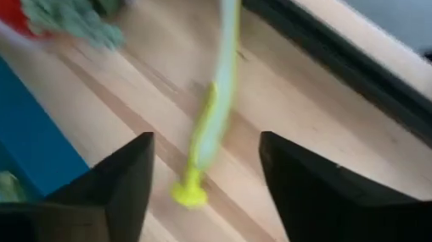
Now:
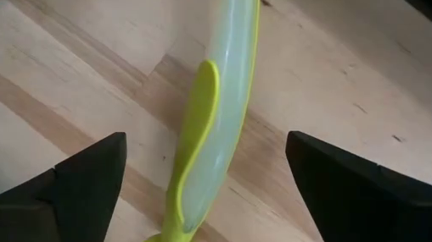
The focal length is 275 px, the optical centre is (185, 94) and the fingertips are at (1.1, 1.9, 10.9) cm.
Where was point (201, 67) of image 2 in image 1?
[209, 85]
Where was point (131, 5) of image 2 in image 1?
[176, 55]
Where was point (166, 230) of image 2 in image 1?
[185, 169]
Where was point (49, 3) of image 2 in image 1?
[138, 54]
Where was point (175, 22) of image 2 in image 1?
[196, 63]
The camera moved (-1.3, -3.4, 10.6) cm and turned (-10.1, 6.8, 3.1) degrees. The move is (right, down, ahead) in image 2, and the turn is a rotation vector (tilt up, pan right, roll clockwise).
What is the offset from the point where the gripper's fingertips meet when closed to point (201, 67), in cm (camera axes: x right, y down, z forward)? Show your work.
Match in image 1: (209, 85)
Lens distortion: small
Without the rotation = (209, 85) rotated by (10.1, -6.8, -3.1) degrees = (175, 35)
Parallax in y = 35 - 67 = -32 px
Pixels from centre = 35 - 94 = -59 px
Depth = (focal length × move down - pixels from centre × move ahead) / parallax = (275 × (-3.4) - (-59) × 10.6) / (-32) = (-935 - (-625.4)) / (-32) = -309.6 / (-32) = 9.7 cm
Right of the camera = (x - centre x) × depth / focal length = (201 - 185) × 9.7 / 275 = 0.6 cm
Down from the camera = (y - centre y) × depth / focal length = (67 - 94) × 9.7 / 275 = -1.0 cm
Offset = (right, down, depth) - fingertips = (0.6, -1.0, 9.7) - (1.1, 1.9, 10.9) = (-0.5, -2.9, -1.2) cm
Between the fingers? no
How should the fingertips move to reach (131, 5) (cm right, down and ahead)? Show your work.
Match in image 1: (176, 55)
Lens distortion: small
Without the rotation = (176, 55) rotated by (10.1, -6.8, -3.1) degrees = (138, 4)
Parallax in x = 138 - 131 = 7 px, too small to triangulate
Estimated depth ≈ 11.4 cm
Right of the camera = (x - centre x) × depth / focal length = (131 - 185) × 11.4 / 275 = -2.2 cm
Down from the camera = (y - centre y) × depth / focal length = (5 - 94) × 11.4 / 275 = -3.7 cm
Offset = (right, down, depth) - fingertips = (-2.2, -3.7, 11.4) - (1.1, 1.9, 10.9) = (-3.3, -5.6, 0.5) cm
Between the fingers? no
